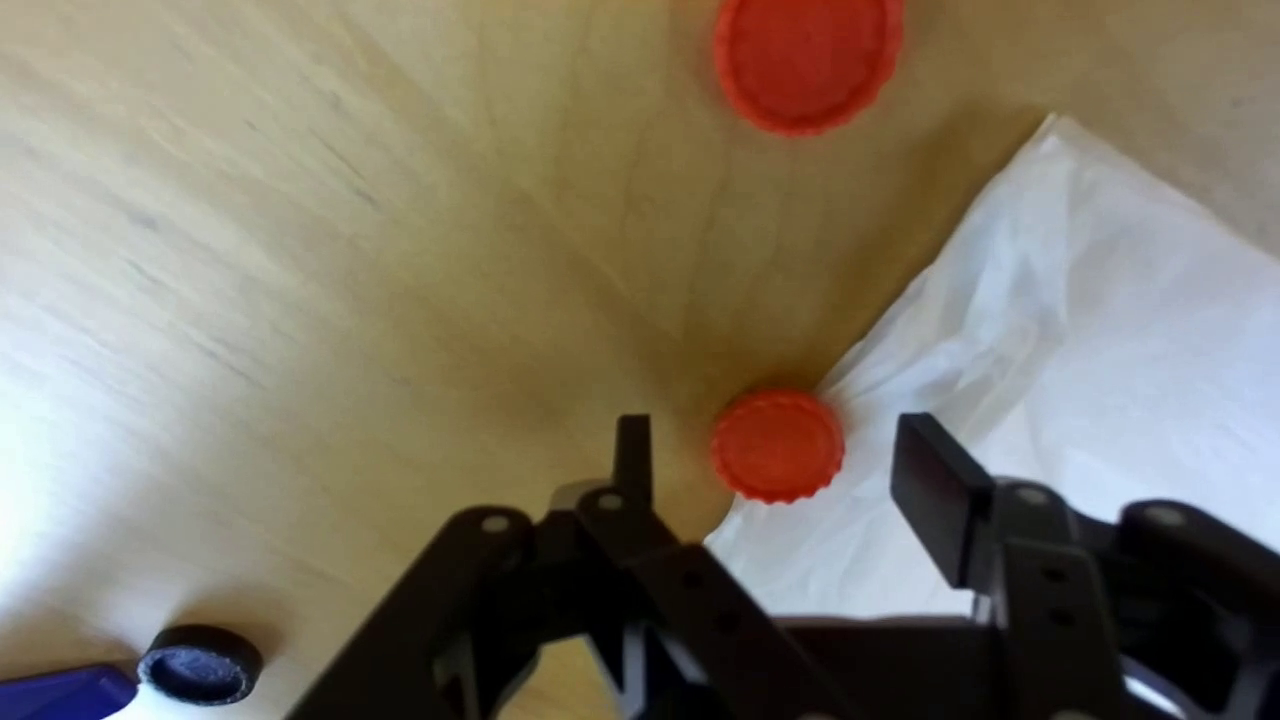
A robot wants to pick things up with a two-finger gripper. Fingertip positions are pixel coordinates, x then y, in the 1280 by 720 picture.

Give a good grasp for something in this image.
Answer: [[672, 469], [882, 408]]

